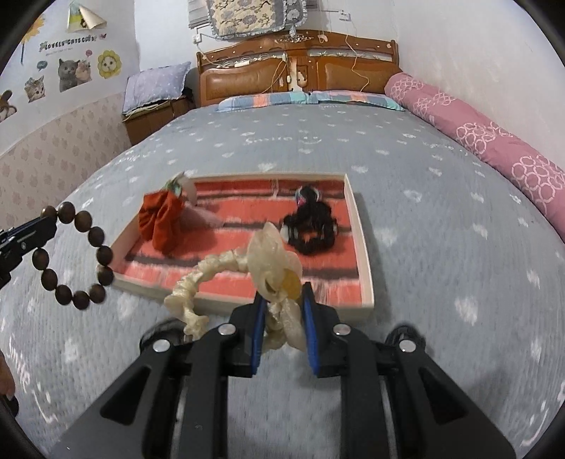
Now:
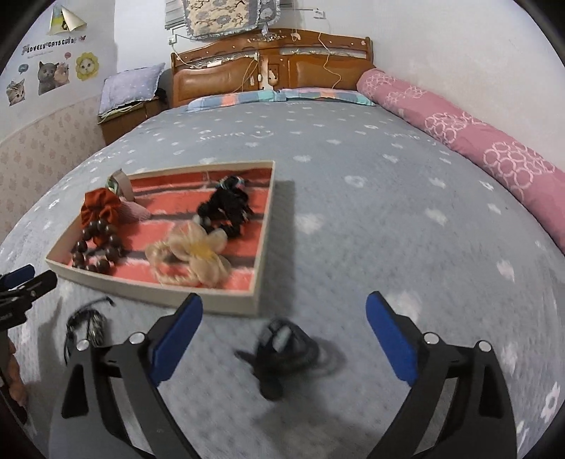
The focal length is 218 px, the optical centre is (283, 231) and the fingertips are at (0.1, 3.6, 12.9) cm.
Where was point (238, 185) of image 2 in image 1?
[319, 197]
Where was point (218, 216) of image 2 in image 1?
[304, 227]
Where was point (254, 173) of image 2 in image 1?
[324, 184]
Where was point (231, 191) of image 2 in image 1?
[318, 204]
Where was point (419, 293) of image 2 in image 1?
[475, 297]
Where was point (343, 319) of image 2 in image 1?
[428, 320]
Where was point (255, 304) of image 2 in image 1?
[369, 312]
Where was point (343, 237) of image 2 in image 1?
[417, 249]
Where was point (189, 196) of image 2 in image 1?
[259, 204]
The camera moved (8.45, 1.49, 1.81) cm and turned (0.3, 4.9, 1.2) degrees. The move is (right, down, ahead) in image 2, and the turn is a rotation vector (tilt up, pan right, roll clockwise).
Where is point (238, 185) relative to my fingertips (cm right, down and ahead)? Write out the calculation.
Match in image 1: (319, 197)
Lens distortion: small
With the camera's turn undone = (319, 197) rotated by (-0.3, -4.9, -1.2) degrees = (299, 198)
Shift in x = 299 − 238 = 61 px
Pixels from centre = 299 − 283 = 16 px
Depth = (focal length × move right − pixels from centre × move ahead) ÷ shift = (218 × 8.45 − 16 × 1.81) ÷ 61 = (1842.1 − 28.96) ÷ 61 = 1813.14 ÷ 61 = 29.7 cm
Right of the camera ≈ -6.3 cm
Down from the camera ≈ -6.5 cm
From the fingertips = (right, down, depth) − fingertips = (-6.3, -6.5, 29.7) − (0.1, 3.6, 12.9) = (-6.4, -10.1, 16.8) cm
Is that point where the fingertips would close? no
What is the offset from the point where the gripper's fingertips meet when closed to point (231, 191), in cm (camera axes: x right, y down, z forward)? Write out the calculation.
Match in image 1: (318, 204)
Lens distortion: small
With the camera's turn undone = (318, 204) rotated by (-0.3, -4.9, -1.2) degrees = (299, 205)
Shift in x = 299 − 231 = 68 px
Pixels from centre = 299 − 283 = 16 px
Depth = (focal length × move right − pixels from centre × move ahead) ÷ shift = (218 × 8.45 − 16 × 1.81) ÷ 68 = (1842.1 − 28.96) ÷ 68 = 1813.14 ÷ 68 = 26.7 cm
Right of the camera ≈ -6.5 cm
Down from the camera ≈ -5.0 cm
From the fingertips = (right, down, depth) − fingertips = (-6.5, -5.0, 26.7) − (0.1, 3.6, 12.9) = (-6.6, -8.6, 13.8) cm
Is that point where the fingertips would close? no
